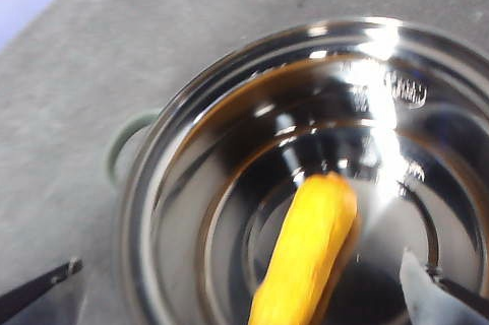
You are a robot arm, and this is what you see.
> Report the 3D vector pointing from the gripper's fingertips to the steamer. Axes: x right, y down, z forward. Units: meters.
[-0.051, -0.024, 0.164]
> Starting at the gripper's fingertips, how far do you go along each camera axis (x right, y down, z forward) to get to the corn? Answer in meters as x, y, z.
[0.036, 0.025, 0.145]
